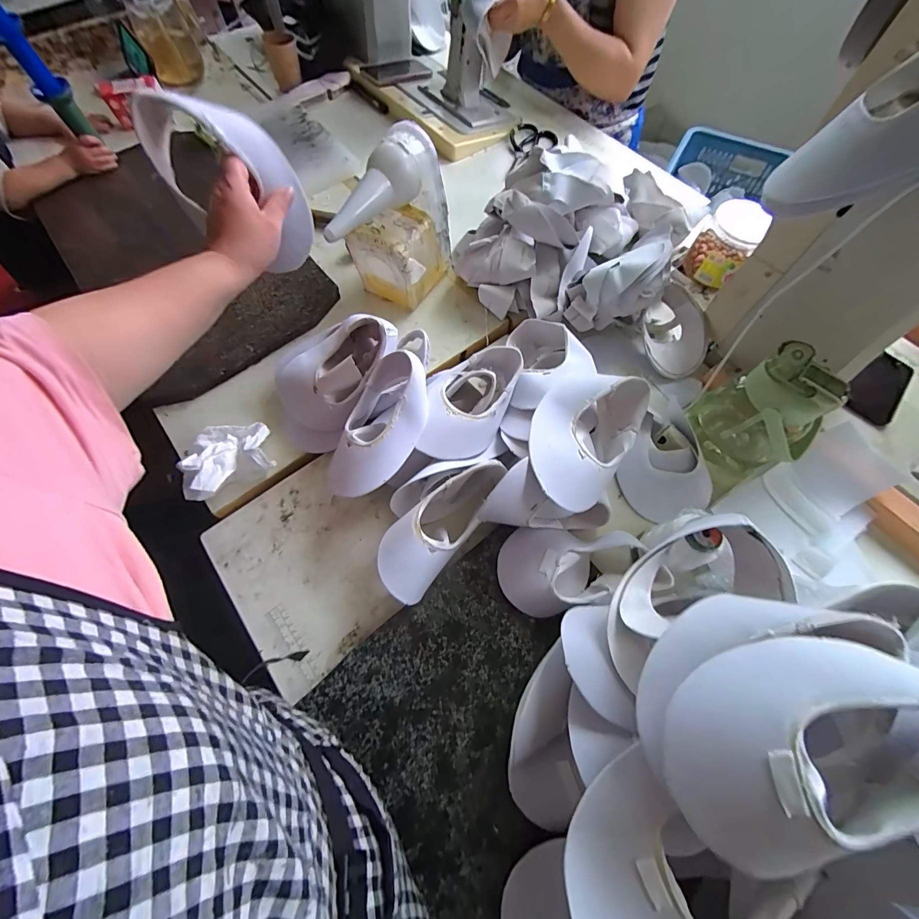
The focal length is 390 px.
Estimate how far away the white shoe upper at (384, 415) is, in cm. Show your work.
Edge pixels: (416, 355), (340, 497)
Actual size ≈ 20.0 cm
Apparent size = √((416 − 340)² + (497 − 355)²) = 161 px
Depth = focal length × actual size / apparent size = 390 × 20.0 / 161 = 48.4 cm
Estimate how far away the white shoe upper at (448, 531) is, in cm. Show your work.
Edge pixels: (497, 460), (390, 595)
Actual size ≈ 20.8 cm
Apparent size = √((497 − 390)² + (595 − 460)²) = 172 px
Depth = focal length × actual size / apparent size = 390 × 20.8 / 172 = 47.2 cm
